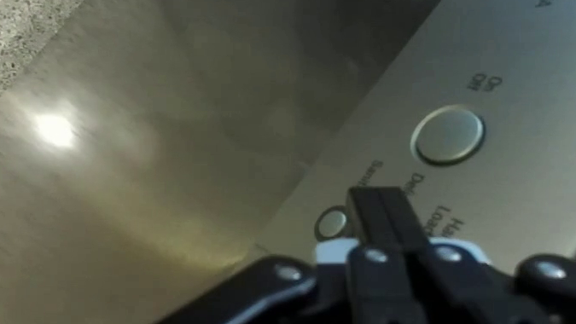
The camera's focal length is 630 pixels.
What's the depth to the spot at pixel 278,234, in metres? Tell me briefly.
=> 0.209 m from the camera.
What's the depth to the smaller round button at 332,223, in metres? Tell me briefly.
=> 0.197 m from the camera.
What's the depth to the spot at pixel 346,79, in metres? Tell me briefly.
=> 0.277 m from the camera.
